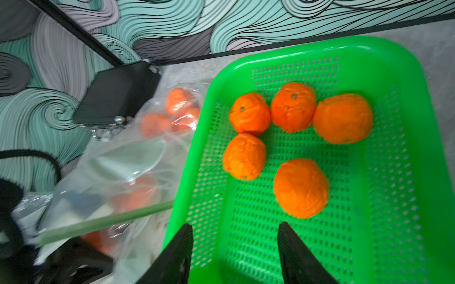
Tell me how wide the orange at (301,184) is. Use millimetres. Reply in plain English. Answer: Around 66 millimeters across.
Give me the range from the camera to the green basket. Use millimetres. Reply in plain English. Answer: Looks like 185 millimeters.
